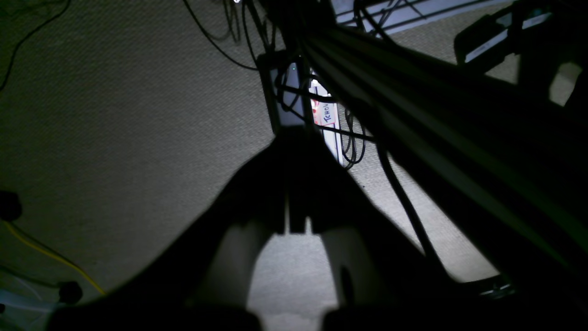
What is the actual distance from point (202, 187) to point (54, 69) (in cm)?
40.0

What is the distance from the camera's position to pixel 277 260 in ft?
2.876

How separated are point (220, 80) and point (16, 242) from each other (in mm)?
817

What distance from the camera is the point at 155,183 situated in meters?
0.679

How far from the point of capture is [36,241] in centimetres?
74.1

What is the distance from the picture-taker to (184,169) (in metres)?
0.666

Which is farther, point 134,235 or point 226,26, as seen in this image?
point 134,235

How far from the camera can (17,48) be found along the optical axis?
47.6cm

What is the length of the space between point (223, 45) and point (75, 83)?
1.075 feet

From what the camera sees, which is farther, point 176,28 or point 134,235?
point 134,235

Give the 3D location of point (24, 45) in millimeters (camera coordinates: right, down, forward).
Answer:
(-539, -240, 475)

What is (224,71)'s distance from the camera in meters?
0.544

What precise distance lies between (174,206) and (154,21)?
47.6 cm

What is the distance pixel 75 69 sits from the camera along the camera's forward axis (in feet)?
1.667

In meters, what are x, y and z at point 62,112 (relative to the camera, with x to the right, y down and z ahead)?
(-0.529, -0.125, 0.550)

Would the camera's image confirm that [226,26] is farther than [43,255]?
No

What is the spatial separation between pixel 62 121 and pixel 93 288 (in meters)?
0.663

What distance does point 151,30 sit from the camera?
1.595ft

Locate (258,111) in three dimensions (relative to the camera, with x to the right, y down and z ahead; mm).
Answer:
(-96, -138, 602)

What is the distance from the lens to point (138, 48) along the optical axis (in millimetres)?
501

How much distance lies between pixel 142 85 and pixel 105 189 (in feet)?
1.076
